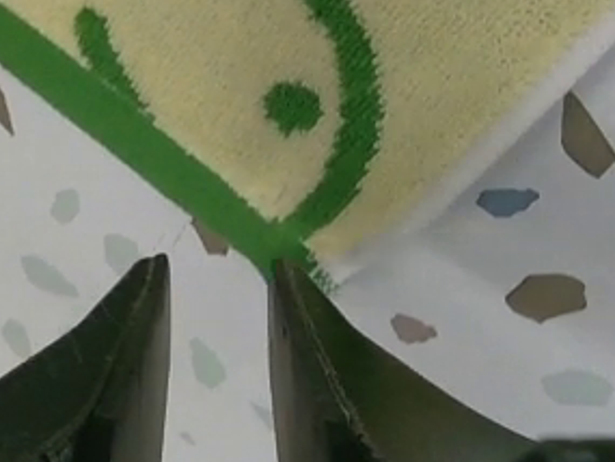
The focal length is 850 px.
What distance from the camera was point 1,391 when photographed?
8.7 centimetres

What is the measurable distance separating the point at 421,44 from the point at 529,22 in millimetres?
19

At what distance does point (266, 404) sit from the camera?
0.225 meters

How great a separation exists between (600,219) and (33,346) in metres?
0.156

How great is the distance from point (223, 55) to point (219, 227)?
4.4 cm

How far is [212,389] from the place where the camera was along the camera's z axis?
0.227m

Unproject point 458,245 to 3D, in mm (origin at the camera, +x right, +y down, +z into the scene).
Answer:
(31, 3, 183)

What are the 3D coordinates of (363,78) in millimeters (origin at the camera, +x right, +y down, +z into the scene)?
(10, -29, 162)

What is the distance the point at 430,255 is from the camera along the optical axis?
7.33 inches

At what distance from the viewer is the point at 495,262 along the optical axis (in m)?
0.183

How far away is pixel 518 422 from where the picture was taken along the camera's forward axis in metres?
0.205

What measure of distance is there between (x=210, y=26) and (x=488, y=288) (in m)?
0.081

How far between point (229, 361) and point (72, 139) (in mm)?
70

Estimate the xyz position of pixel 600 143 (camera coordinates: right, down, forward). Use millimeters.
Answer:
(54, -16, 163)

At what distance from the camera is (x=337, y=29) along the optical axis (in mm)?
157

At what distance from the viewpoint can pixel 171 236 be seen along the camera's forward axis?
0.665 feet

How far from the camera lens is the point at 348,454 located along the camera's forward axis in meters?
0.070

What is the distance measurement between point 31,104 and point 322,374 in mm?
128
